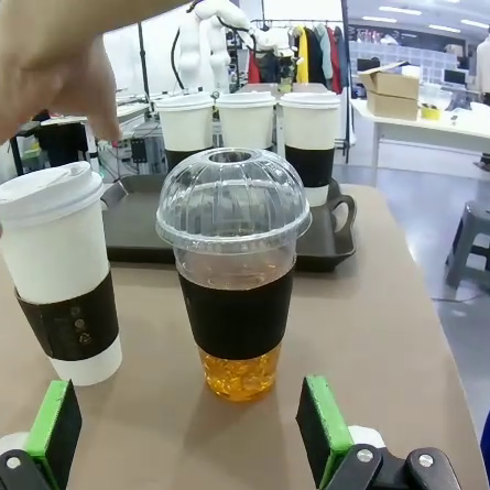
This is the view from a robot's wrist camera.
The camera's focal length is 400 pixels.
grip width for the white paper cup at [60, 276] - 72 mm
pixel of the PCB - Can't see any PCB
pixel of the dome-lidded iced coffee - [235, 276]
